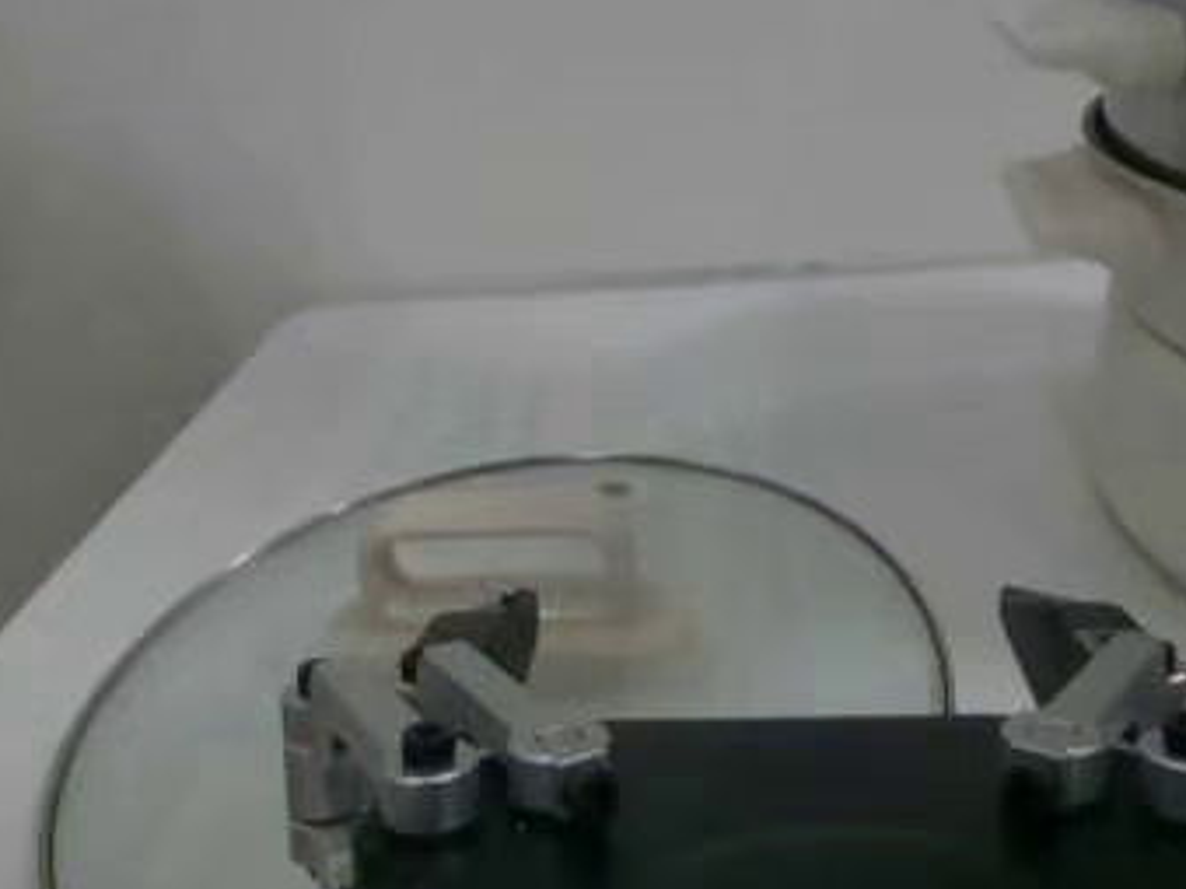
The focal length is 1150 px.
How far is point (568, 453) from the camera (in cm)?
52.4
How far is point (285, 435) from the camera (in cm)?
55.8
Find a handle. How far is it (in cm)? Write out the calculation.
Location: (1079, 215)
Edge pixels: (1047, 251), (1114, 179)
Apparent size = √((1114 − 1047)² + (251 − 179)²) = 98 px
Real size ≈ 3.1 cm
Depth = focal length × real size / apparent size = 1150 × 3.1 / 98 = 36.4 cm
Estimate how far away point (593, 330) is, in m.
0.65
